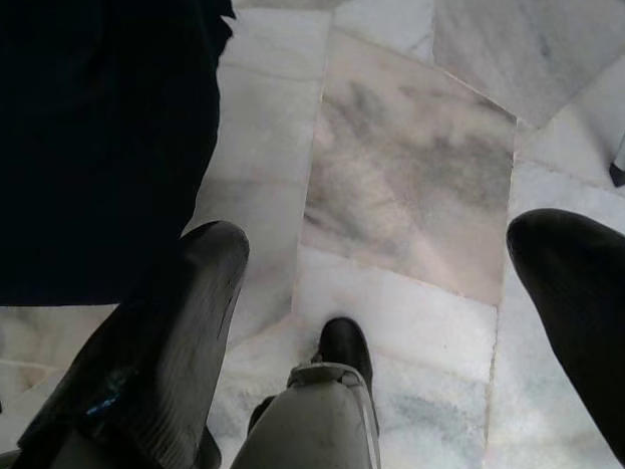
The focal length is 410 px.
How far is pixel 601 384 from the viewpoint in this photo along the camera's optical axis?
71mm

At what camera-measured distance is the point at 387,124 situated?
0.628 m

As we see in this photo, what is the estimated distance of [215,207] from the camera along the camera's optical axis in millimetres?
637

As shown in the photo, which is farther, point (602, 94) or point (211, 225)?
point (602, 94)

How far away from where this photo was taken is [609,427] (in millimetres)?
71

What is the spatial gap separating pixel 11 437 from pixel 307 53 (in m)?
0.739

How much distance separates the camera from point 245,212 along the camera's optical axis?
63.3 cm

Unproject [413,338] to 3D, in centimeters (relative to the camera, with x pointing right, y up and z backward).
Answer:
(14.9, -15.2, -59.6)

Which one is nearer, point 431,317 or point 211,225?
point 211,225

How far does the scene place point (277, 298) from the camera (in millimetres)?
617

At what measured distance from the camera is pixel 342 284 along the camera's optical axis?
2.001ft

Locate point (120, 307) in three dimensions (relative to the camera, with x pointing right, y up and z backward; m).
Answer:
(-0.033, -0.012, -0.069)

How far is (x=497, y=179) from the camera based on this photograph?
0.605 metres

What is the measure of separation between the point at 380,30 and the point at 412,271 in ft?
1.267

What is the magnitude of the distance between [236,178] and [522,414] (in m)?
0.546

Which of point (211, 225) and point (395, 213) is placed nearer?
point (211, 225)

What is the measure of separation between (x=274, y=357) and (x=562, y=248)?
58.0cm

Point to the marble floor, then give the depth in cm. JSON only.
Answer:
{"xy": [412, 181], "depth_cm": 61.6}
